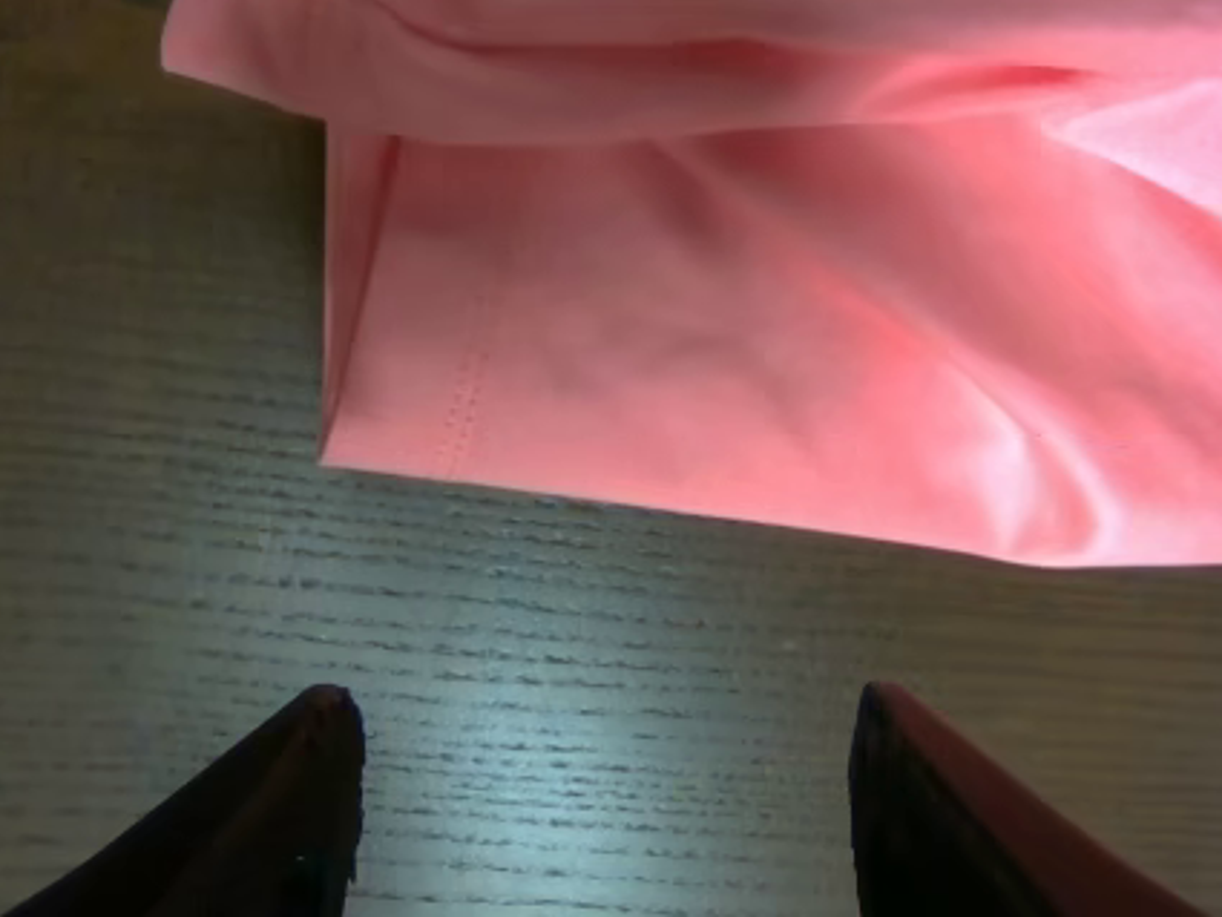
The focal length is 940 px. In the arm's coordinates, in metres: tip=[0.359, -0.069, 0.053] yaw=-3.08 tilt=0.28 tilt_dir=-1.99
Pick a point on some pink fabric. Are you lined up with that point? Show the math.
Pink fabric: at (915, 211)
Spot straight below the gripper: (534, 526)
Error right in the image ≈ 0.059 m
Error up in the image ≈ 0.052 m
Image right, in the arm's axes = (cos(yaw), sin(yaw)) = (cos(-3.08), sin(-3.08)) = (-0.998, -0.062)
Image up, in the arm's axes = (-sin(yaw), cos(yaw)) = (0.062, -0.998)
Move = error right * image right + error up * image up = 0.059 * (-0.998, -0.062) + 0.052 * (0.062, -0.998) = (-0.056, -0.056) m
Target = tip + move = (0.359, -0.069) + (-0.056, -0.056) = (0.303, -0.125) m
Length of the move = sqrt((-0.056)^2 + (-0.056)^2) = 0.079 m
Lined up (within 0.02 m)? 0.079 >= 0.02, so no
